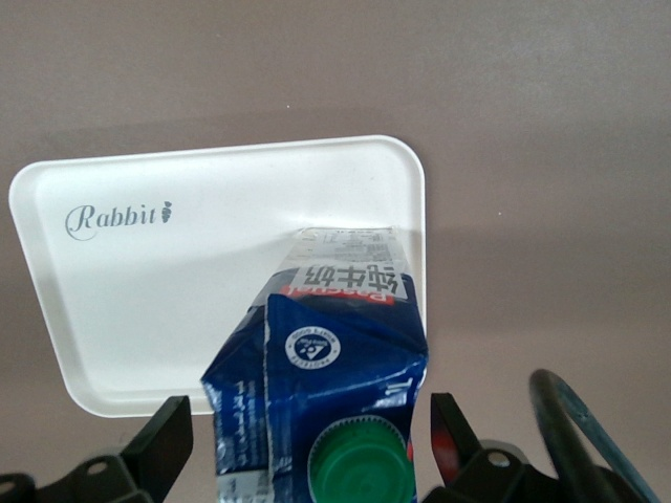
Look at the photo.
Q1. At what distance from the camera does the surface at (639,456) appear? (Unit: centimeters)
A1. 36.7 cm

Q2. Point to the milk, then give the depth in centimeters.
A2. (326,389), 11.5 cm

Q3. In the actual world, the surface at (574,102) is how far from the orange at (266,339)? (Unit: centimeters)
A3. I can't spot any orange.

